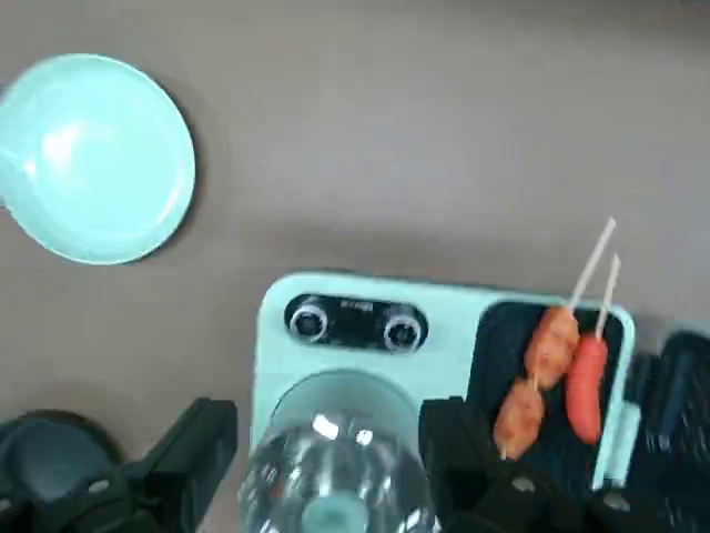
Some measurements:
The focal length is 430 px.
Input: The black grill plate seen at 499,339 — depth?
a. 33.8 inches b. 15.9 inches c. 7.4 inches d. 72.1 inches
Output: b. 15.9 inches
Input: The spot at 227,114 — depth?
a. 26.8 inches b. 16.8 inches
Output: b. 16.8 inches
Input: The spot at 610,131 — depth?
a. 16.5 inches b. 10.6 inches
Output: a. 16.5 inches
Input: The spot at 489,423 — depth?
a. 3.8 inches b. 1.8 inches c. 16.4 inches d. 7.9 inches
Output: c. 16.4 inches
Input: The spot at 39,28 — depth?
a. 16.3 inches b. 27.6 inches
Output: a. 16.3 inches
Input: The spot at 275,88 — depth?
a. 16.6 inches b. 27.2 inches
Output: a. 16.6 inches
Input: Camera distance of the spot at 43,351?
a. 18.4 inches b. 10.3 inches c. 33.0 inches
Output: a. 18.4 inches
